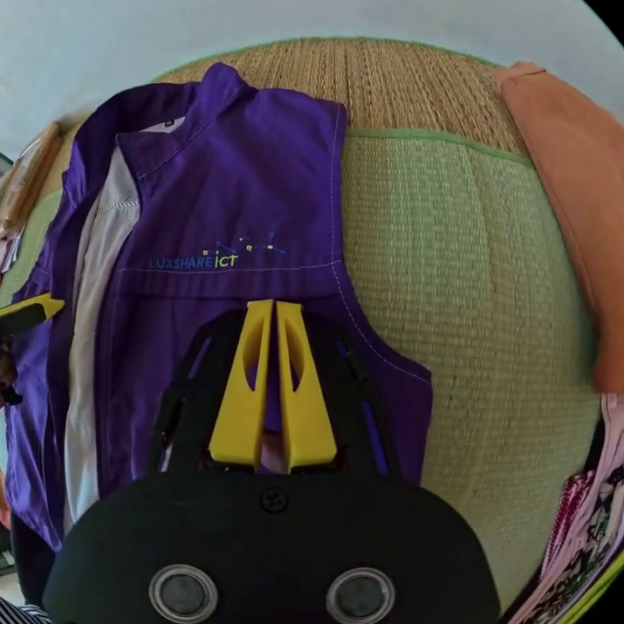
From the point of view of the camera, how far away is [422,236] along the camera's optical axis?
0.649ft

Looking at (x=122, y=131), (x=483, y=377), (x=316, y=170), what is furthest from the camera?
(x=122, y=131)

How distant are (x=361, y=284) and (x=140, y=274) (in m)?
0.21

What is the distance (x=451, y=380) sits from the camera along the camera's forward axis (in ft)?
0.57

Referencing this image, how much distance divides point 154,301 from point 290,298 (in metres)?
0.14

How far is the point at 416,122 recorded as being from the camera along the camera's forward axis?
221 mm

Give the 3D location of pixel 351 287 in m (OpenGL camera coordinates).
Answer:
(0.030, 0.019, -0.187)

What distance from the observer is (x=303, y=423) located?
0.07m

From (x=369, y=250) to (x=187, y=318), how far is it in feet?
0.57

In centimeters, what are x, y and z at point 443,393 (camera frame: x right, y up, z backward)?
(10.4, -6.2, -17.3)

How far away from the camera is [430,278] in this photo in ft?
0.63

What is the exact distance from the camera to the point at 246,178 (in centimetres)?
22.1

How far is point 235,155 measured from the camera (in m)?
0.23

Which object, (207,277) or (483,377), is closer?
(483,377)

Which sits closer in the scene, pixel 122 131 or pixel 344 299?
pixel 344 299

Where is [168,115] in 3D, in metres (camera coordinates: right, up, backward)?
(-0.215, 0.317, -0.271)

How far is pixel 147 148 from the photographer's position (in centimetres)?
22.7

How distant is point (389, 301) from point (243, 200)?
0.17 m

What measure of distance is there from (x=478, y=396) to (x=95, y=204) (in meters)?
0.52

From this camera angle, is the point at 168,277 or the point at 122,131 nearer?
the point at 168,277

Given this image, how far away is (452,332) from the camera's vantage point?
0.593 ft

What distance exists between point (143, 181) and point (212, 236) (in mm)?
142

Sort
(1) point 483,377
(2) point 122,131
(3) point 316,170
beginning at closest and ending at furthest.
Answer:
1. (1) point 483,377
2. (3) point 316,170
3. (2) point 122,131
